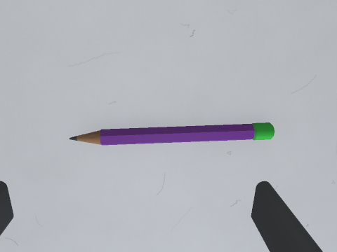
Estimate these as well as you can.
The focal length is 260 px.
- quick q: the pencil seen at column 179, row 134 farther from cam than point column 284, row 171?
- no
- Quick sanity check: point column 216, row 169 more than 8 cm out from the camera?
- yes
